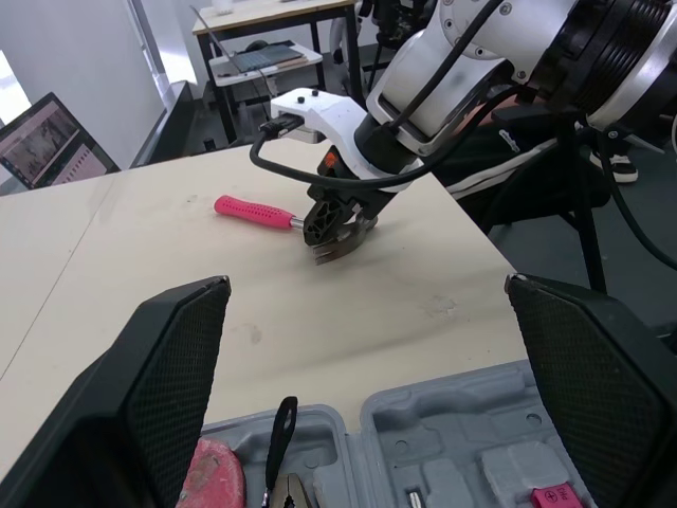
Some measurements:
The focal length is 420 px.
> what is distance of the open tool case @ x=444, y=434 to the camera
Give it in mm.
212 mm.
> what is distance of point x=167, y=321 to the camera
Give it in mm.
70 mm.
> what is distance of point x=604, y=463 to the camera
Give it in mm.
67 mm.
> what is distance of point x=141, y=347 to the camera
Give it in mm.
65 mm.
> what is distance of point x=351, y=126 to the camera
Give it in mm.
310 mm.
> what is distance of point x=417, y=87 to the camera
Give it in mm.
253 mm.
